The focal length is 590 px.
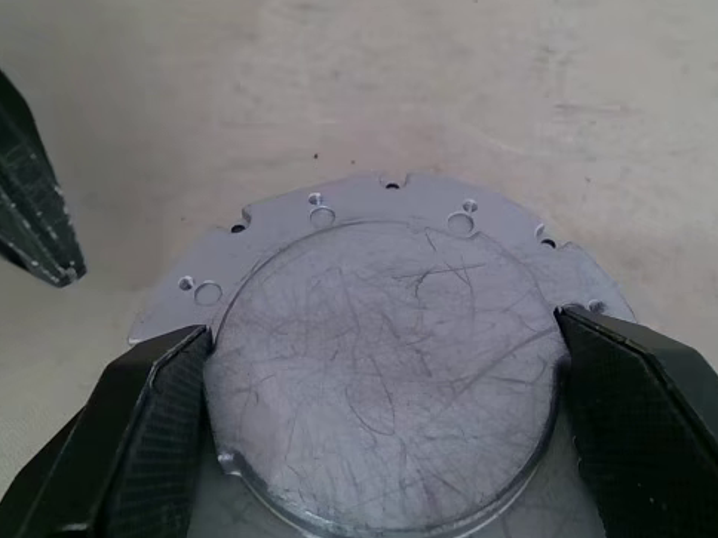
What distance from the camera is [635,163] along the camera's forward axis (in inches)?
6.41

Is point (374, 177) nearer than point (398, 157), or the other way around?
point (374, 177)

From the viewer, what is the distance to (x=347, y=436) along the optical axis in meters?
0.087

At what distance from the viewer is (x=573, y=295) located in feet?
0.342

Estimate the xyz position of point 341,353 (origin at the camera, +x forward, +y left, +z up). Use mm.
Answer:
(95, 3, -14)

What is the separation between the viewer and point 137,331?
0.328 feet

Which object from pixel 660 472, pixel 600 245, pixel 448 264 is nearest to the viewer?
pixel 660 472

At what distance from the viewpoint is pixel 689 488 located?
65 mm

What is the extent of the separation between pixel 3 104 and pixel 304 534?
4.06 inches

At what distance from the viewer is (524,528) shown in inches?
3.24

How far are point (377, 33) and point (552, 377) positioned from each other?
14.2cm

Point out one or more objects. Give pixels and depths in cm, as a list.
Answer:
- lid [379, 406]: 9.0 cm

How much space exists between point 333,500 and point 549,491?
0.105 feet

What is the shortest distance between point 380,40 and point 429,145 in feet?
0.151

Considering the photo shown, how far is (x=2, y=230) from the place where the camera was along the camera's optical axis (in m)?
0.110

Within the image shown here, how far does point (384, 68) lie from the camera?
7.43 inches

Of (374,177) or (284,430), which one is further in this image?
(374,177)

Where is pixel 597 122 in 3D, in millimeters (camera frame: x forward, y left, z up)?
(171, -68, 42)
